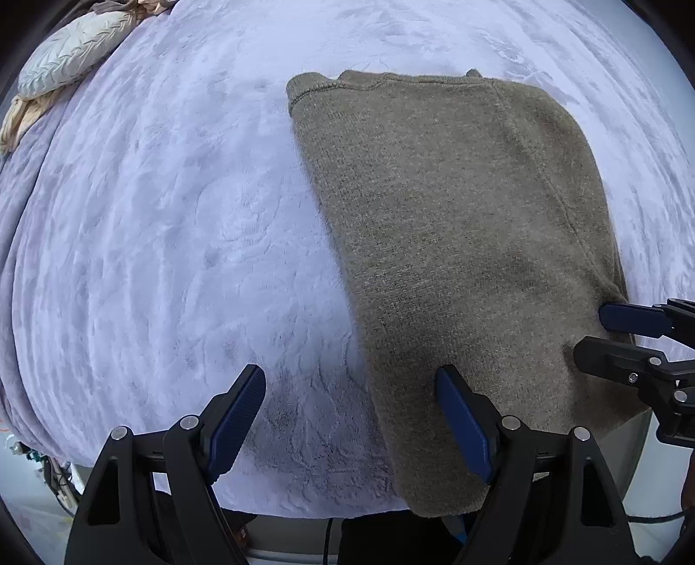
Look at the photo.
range pixel (x=302, y=494) to the pale lavender plush blanket at (x=152, y=243): 15.1 centimetres
the pale lavender plush blanket at (x=152, y=243) z distance from camera: 11.5 centimetres
pixel (x=283, y=447) depth (from camera): 10.5 centimetres
